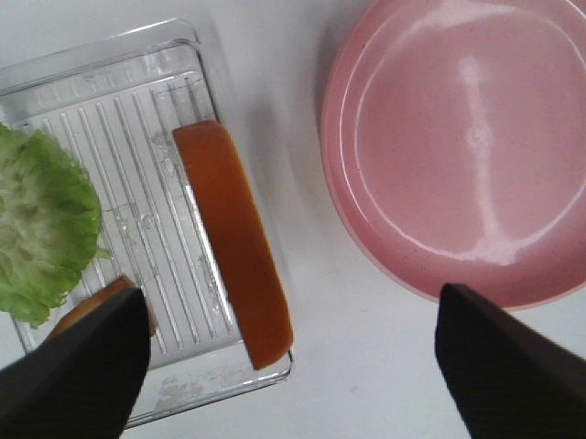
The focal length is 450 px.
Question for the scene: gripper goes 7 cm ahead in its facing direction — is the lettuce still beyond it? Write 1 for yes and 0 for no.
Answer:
1
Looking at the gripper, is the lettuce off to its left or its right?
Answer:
Left
